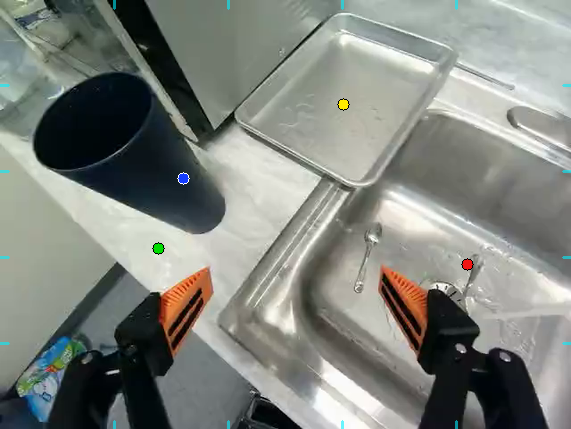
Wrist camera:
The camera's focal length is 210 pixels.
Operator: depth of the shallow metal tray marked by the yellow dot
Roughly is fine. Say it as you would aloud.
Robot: three hundred thirty-eight millimetres
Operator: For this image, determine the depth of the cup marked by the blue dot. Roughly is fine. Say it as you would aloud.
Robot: one hundred eighty-four millimetres
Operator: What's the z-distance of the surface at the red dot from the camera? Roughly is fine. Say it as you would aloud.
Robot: four hundred twenty-five millimetres
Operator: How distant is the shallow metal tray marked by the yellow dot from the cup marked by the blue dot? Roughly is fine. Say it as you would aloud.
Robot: two hundred eighty millimetres
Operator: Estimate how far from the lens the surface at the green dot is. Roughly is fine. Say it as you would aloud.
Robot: two hundred seventy-eight millimetres
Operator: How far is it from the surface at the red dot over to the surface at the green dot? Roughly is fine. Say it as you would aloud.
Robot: five hundred fifty-seven millimetres
